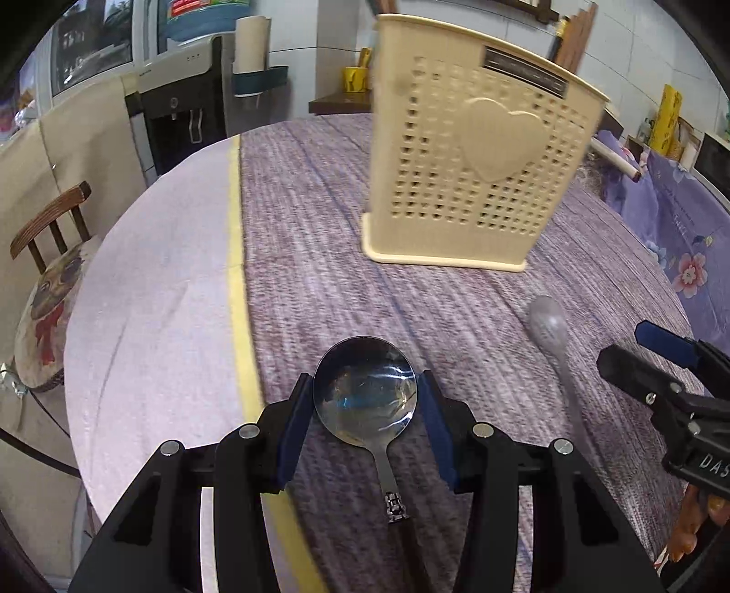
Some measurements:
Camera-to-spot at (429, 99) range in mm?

104 millimetres

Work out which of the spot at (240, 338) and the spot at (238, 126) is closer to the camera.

the spot at (240, 338)

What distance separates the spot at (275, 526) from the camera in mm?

85 millimetres

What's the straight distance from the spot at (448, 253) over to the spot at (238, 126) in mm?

745 millimetres

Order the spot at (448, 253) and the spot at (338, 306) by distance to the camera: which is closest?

the spot at (338, 306)

